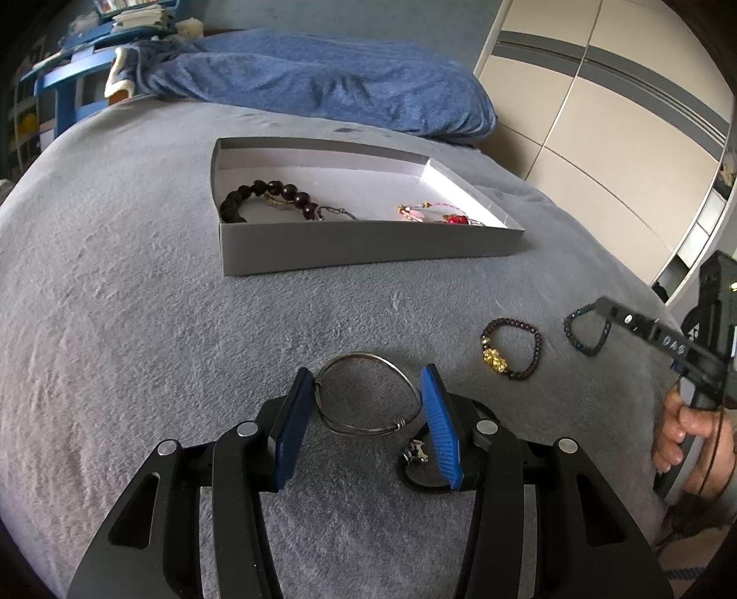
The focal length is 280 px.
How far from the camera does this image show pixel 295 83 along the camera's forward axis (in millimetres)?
651

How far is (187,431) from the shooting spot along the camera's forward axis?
0.089m

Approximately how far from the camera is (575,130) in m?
0.938

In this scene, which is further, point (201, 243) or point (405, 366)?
point (201, 243)

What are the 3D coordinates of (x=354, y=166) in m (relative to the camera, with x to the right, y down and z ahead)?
(-0.018, -0.174, 0.328)

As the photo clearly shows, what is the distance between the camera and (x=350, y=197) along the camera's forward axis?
0.270m

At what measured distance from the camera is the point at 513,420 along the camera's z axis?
13.5cm

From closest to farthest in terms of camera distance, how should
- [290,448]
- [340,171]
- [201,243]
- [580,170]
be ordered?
1. [290,448]
2. [201,243]
3. [340,171]
4. [580,170]

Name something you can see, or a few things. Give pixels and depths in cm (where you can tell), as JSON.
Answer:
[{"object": "blue shelf", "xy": [69, 79]}, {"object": "silver wire bangle", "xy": [366, 399]}, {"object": "grey bed cover", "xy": [115, 300]}, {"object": "blue duvet", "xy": [332, 88], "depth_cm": 70.0}, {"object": "dark red bead bracelet", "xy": [511, 353]}, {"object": "beige wardrobe", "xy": [622, 115]}]

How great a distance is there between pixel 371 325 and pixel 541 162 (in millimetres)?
1594

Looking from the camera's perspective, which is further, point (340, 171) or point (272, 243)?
point (340, 171)

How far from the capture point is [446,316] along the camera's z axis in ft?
0.599

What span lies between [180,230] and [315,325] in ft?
0.429

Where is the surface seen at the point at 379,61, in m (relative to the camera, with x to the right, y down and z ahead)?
(0.040, -0.893, 0.761)

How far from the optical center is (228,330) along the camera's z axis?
12.9cm

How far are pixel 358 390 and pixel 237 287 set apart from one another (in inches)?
3.48

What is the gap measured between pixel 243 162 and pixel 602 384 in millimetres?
416

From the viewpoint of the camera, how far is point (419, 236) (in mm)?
198
